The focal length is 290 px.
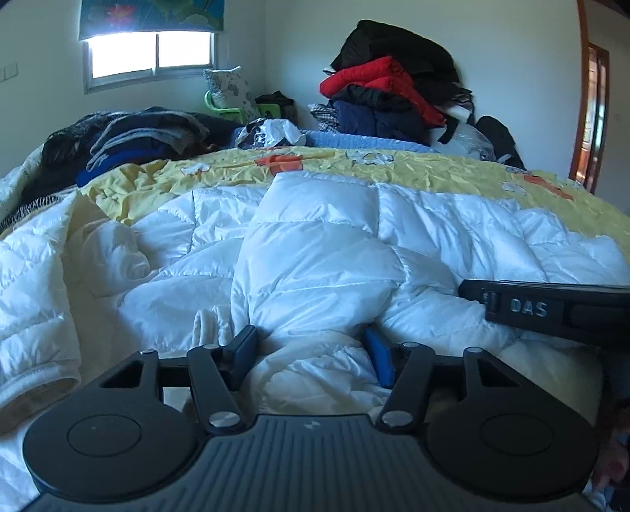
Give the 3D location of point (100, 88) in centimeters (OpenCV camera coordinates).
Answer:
(-136.2, -111.8, 127.8)

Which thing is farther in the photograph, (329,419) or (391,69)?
(391,69)

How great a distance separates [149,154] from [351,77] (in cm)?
130.1

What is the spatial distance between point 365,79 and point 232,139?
93.7 cm

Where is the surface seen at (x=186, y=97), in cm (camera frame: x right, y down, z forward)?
(-95.5, -125.7, 184.3)

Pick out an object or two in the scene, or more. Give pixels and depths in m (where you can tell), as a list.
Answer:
- white quilted puffer jacket (315, 244): 0.172 m
- pillow (228, 90): 1.758 m
- yellow bedspread (394, 165): 0.515 m
- plastic bag (271, 132): 0.709 m
- blue blanket (354, 140): 0.714 m
- sleeve (39, 314)

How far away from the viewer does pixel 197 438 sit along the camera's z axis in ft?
0.170

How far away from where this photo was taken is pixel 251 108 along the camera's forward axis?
192.1cm

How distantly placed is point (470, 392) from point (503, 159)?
1830mm

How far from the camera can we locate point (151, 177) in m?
0.452

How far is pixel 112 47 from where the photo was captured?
1.201 meters

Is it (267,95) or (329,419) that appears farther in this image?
(267,95)

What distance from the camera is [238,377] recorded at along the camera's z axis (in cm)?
10.6

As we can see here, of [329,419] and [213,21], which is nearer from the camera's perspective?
[329,419]

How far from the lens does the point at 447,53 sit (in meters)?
1.331

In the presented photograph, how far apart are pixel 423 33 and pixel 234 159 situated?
1932mm

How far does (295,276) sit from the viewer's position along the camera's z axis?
0.164 meters

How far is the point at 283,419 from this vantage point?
60mm
